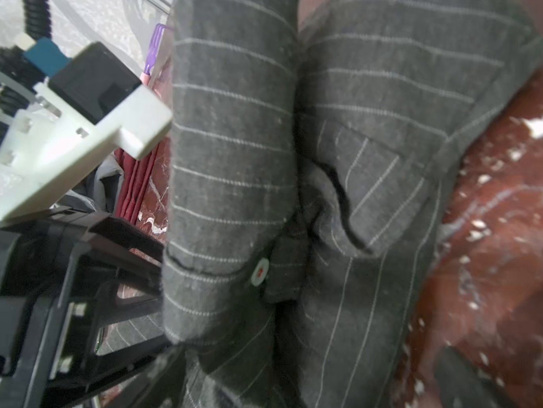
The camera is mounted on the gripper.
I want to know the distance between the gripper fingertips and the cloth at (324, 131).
0.079m

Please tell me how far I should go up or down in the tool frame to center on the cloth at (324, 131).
up 0.063m

